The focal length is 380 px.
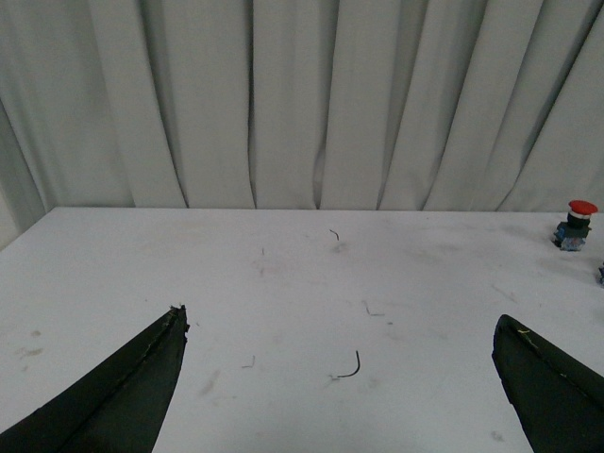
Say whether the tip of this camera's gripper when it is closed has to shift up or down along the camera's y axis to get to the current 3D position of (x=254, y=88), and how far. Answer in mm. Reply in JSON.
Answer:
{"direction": "up", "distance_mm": 236}

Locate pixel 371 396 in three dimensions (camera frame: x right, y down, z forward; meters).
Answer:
(0.068, 0.162, 0.368)

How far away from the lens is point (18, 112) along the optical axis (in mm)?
562

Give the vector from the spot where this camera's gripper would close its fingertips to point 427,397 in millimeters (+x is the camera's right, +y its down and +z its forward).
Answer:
(115, 142, 267)

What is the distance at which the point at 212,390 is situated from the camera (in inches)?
14.53

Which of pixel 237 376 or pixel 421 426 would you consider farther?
pixel 237 376

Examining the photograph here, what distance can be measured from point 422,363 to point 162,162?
49.7 centimetres

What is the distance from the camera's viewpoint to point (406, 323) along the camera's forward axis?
1.503 feet

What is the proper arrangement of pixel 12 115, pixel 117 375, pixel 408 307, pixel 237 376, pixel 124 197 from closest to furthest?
1. pixel 117 375
2. pixel 237 376
3. pixel 408 307
4. pixel 12 115
5. pixel 124 197

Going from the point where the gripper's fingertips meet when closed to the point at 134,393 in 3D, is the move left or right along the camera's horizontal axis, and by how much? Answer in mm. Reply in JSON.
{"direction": "left", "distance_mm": 42}

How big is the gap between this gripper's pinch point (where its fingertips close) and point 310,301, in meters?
0.392

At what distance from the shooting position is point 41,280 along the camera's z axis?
51.0 cm

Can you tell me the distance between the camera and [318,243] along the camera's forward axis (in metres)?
0.604

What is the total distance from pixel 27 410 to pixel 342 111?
1.715 feet

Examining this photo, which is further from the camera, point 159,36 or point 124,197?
point 124,197

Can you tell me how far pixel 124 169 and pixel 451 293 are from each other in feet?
1.824

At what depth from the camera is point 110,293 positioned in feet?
1.616

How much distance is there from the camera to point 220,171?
2.103 ft

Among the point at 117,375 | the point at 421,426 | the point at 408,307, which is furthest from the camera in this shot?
the point at 408,307

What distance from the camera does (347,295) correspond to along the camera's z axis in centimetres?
49.9

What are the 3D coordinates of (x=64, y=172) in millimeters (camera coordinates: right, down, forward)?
(-404, -102, 635)

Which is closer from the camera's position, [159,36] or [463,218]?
[159,36]

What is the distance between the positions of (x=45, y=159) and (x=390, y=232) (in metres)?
0.586

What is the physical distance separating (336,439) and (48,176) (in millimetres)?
619

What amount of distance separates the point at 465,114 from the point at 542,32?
0.139 m

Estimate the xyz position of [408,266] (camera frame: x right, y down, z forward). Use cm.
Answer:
(15.7, 5.1, 55.8)

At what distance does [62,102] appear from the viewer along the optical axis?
56.2cm
